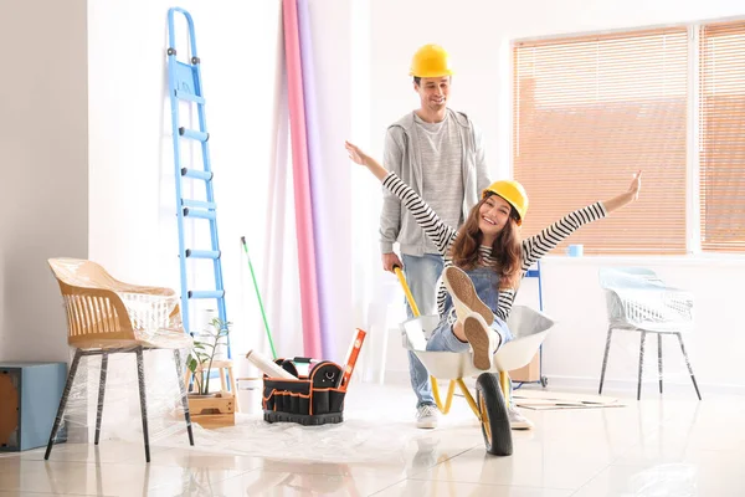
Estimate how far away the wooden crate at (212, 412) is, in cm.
438.7
